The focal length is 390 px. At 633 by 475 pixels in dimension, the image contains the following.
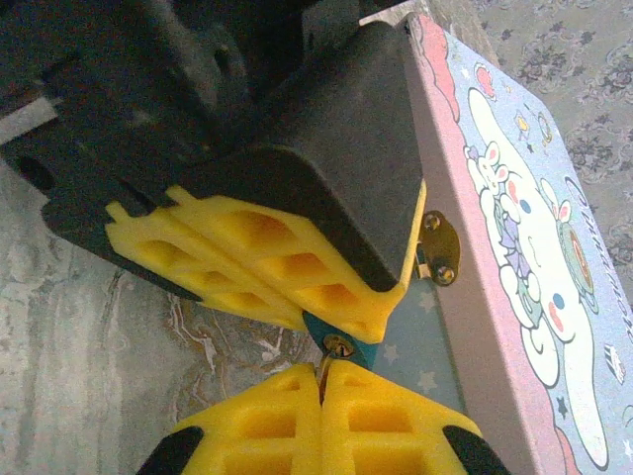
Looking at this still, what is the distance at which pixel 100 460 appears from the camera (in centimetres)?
9.8

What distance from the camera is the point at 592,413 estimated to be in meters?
0.118

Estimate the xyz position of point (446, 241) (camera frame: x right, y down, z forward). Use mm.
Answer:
(36, 1, 108)

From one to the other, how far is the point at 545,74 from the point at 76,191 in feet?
1.712

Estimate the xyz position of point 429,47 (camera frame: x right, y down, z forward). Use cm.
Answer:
(3.8, -6.5, 13.1)

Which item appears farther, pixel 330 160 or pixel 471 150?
pixel 471 150

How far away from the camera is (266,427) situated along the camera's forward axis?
0.241 ft

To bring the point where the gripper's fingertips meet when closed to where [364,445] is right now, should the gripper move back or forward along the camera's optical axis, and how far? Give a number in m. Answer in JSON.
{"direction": "back", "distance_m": 0.034}

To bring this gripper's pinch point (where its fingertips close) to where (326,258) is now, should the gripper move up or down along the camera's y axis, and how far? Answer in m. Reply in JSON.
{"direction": "up", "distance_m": 0.032}

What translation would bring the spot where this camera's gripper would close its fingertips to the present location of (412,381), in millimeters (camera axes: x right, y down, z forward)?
(28, 9, 25)

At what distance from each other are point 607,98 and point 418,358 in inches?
17.51

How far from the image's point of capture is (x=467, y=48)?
6.09 inches

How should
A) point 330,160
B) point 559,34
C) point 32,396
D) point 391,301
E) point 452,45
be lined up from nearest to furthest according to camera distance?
point 330,160
point 391,301
point 32,396
point 452,45
point 559,34

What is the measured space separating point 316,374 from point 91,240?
0.053 m

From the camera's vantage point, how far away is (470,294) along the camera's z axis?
0.338 ft

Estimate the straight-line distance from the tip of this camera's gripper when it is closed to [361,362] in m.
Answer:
0.011

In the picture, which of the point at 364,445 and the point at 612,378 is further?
the point at 612,378

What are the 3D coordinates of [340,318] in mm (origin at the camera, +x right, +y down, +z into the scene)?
(5, 17, 81)

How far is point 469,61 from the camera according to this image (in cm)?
15.1

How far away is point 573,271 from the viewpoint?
14.5 cm

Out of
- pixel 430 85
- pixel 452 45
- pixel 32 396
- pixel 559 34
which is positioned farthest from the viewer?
pixel 559 34

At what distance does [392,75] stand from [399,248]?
33 millimetres

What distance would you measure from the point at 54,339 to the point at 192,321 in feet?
0.124

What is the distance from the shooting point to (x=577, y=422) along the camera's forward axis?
4.32 inches

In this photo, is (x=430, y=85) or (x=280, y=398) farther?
(x=430, y=85)

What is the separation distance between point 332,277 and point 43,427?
0.084 meters

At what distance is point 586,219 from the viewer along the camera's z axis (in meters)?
0.179
